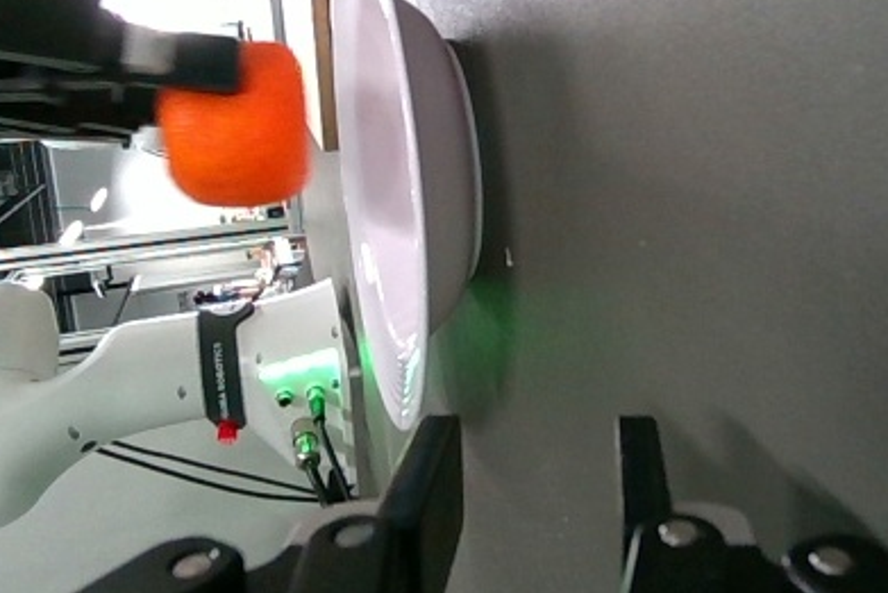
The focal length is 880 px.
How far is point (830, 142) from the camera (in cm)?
13.5
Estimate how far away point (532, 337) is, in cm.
29.0
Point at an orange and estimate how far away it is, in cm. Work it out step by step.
Position in the image: (235, 144)
Edges: (161, 133), (305, 119)
Span in pixels = √((305 - 161)² + (133 - 119)²) = 145 px
Actual span ≈ 5.7 cm
Depth = focal length · actual span / span in pixels = 880 · 5.7 / 145 = 34.6 cm
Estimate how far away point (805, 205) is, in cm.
14.2
